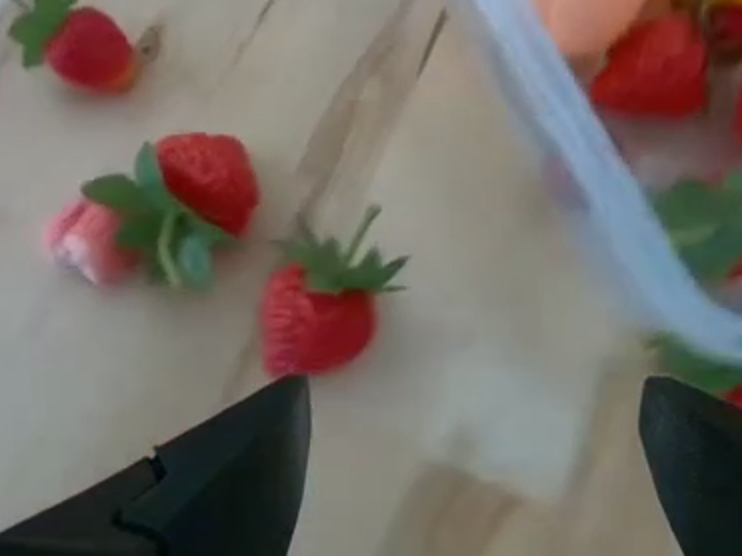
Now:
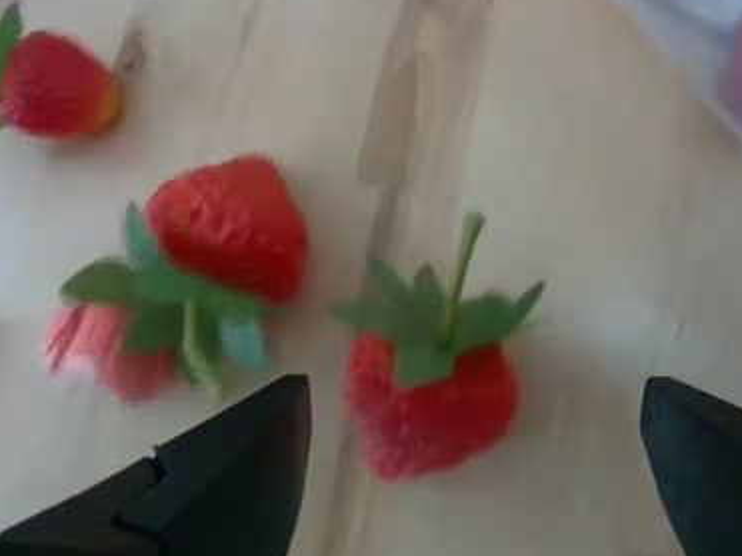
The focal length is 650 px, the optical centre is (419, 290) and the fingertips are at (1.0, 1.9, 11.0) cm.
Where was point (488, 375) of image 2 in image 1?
[357, 312]
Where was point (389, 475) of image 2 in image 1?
[279, 365]
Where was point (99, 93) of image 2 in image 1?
[125, 63]
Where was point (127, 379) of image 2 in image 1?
[107, 262]
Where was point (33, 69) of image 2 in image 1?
[81, 33]
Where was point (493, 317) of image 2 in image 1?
[369, 271]
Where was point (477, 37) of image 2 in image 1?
[402, 98]
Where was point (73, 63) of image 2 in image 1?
[112, 38]
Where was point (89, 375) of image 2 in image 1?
[81, 252]
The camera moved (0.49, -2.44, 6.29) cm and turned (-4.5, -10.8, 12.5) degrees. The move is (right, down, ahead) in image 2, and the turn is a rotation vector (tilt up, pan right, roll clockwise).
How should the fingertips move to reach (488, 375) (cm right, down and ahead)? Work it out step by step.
In image 1: (357, 312)
Lens distortion: small
Corrected for the turn = (357, 312) rotated by (4.5, 10.8, -12.5) degrees = (480, 261)
Parallax in y = 261 − 375 = -114 px
Pixels from centre = 261 − 290 = -29 px
Depth = (focal length × move down − pixels from centre × move ahead) / parallax = (650 × (-2.44) − (-29) × 6.29) / (-114) = (-1586 − (-182.41)) / (-114) = -1403.59 / (-114) = 12.3 cm
Right of the camera = (x − centre x) × depth / focal length = (488 − 419) × 12.3 / 650 = 1.3 cm
Down from the camera = (y − centre y) × depth / focal length = (375 − 290) × 12.3 / 650 = 1.6 cm
Offset = (right, down, depth) − fingertips = (1.3, 1.6, 12.3) − (1.0, 1.9, 11.0) = (0.3, -0.3, 1.3) cm
Is that point where the fingertips would close? maybe
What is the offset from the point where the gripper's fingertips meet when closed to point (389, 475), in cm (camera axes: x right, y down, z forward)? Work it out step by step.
In image 1: (279, 365)
Lens distortion: small
Corrected for the turn = (279, 365) rotated by (4.5, 10.8, -12.5) degrees = (417, 327)
Parallax in y = 327 − 475 = -148 px
Pixels from centre = 327 − 290 = 37 px
Depth = (focal length × move down − pixels from centre × move ahead) / parallax = (650 × (-2.44) − 37 × 6.29) / (-148) = (-1586 − 232.73) / (-148) = -1818.73 / (-148) = 12.3 cm
Right of the camera = (x − centre x) × depth / focal length = (389 − 419) × 12.3 / 650 = -0.6 cm
Down from the camera = (y − centre y) × depth / focal length = (475 − 290) × 12.3 / 650 = 3.5 cm
Offset = (right, down, depth) − fingertips = (-0.6, 3.5, 12.3) − (1.0, 1.9, 11.0) = (-1.6, 1.6, 1.3) cm
Is that point where the fingertips would close? no
